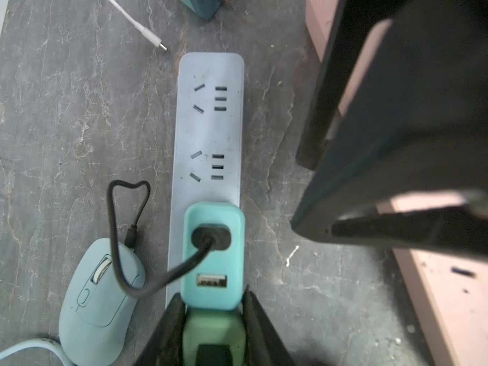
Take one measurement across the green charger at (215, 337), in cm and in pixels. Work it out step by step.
Real span ≈ 2.1 cm
Edges: (182, 337), (246, 337)
Apparent span = 246 - 182 = 64 px
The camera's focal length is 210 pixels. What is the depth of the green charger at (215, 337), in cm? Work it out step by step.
Distance = focal length * real span / apparent span = 210 * 2.1 / 64 = 6.9 cm
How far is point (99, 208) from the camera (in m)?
0.207
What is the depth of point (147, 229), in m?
0.184
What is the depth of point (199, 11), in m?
0.168
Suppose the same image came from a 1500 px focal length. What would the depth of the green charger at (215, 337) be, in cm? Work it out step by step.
Distance = focal length * real span / apparent span = 1500 * 2.1 / 64 = 49.2 cm
